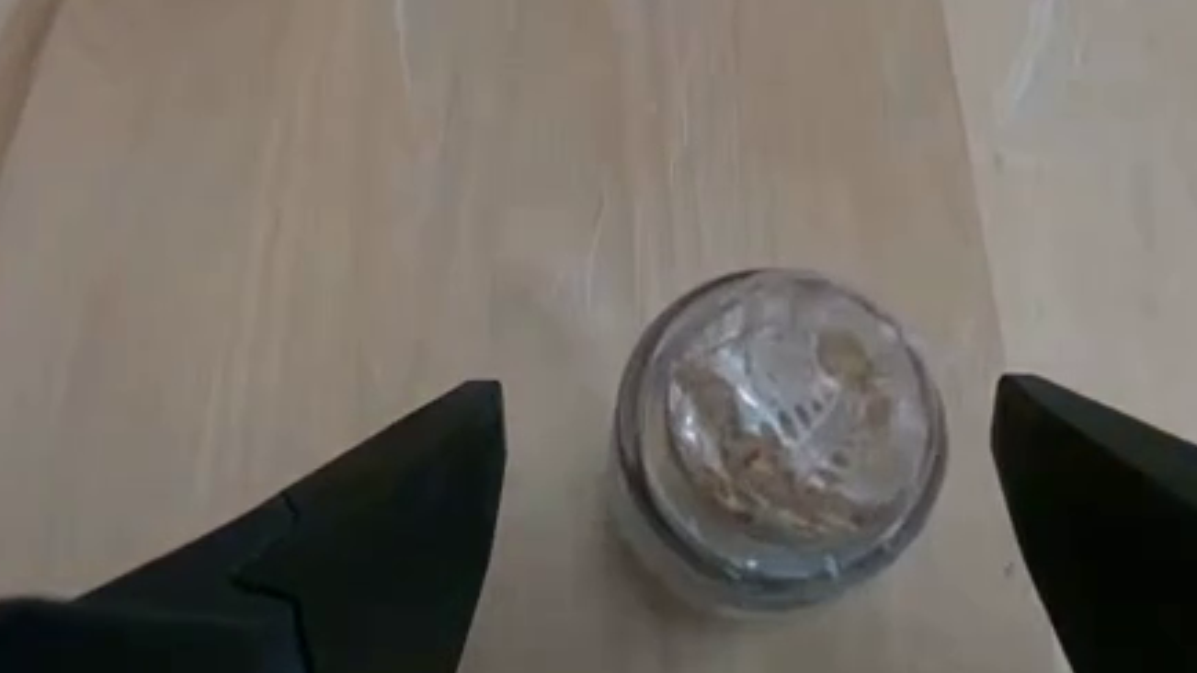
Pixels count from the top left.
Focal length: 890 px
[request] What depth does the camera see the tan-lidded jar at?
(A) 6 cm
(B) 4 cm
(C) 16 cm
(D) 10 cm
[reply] D
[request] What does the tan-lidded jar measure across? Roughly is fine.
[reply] 4 cm.
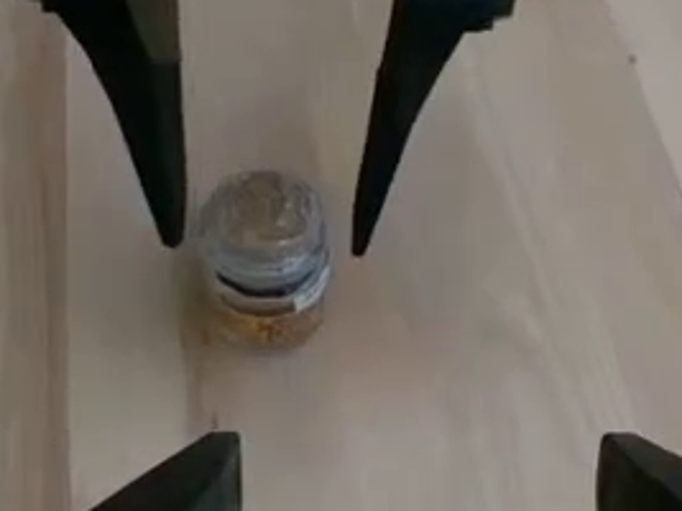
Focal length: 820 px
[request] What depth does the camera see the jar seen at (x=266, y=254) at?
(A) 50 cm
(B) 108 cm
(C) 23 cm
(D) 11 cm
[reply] C
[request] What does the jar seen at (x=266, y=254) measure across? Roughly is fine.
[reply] 4 cm.
